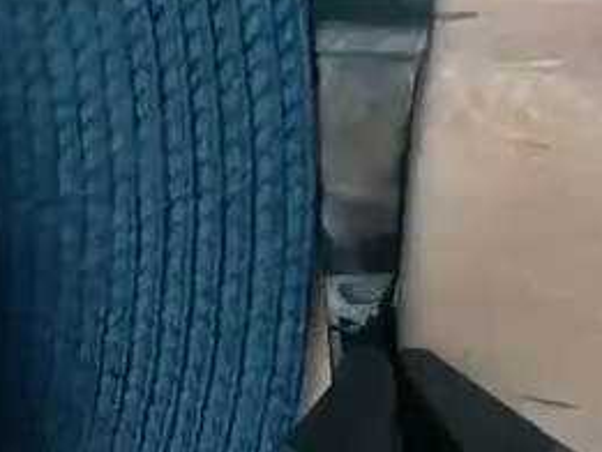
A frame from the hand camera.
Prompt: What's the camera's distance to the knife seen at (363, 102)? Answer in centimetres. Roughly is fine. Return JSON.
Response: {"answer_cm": 10}

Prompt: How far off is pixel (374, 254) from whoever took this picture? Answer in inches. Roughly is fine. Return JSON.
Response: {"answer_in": 4}

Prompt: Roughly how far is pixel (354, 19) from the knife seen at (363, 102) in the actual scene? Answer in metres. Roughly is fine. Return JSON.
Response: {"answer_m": 0.01}

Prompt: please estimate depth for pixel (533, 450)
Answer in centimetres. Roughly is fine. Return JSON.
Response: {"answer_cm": 7}

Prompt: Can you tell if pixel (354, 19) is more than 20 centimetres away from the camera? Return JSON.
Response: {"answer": false}

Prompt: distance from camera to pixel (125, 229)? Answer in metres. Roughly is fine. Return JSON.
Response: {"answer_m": 0.11}

